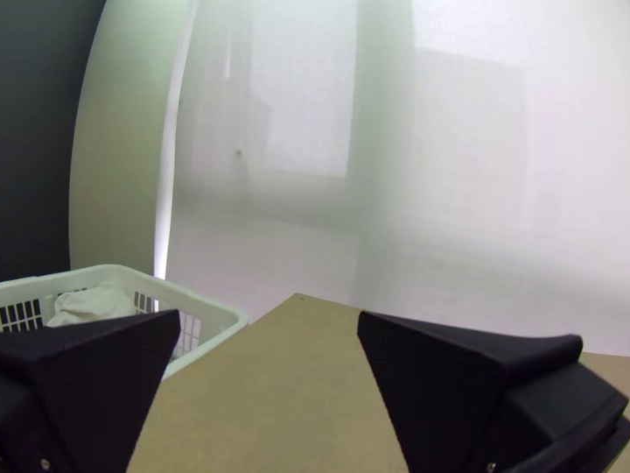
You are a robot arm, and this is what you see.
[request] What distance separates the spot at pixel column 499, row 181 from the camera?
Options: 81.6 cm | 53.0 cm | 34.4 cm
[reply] 53.0 cm
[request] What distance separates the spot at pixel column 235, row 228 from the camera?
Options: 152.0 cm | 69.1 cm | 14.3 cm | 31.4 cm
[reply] 69.1 cm
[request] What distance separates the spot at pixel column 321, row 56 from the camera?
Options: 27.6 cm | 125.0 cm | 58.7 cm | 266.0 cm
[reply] 58.7 cm
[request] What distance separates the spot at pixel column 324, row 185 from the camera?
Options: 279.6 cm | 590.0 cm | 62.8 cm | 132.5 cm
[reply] 62.8 cm
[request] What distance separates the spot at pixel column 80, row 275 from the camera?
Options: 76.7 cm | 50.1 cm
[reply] 50.1 cm
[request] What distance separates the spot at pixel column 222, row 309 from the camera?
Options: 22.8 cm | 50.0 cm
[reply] 50.0 cm
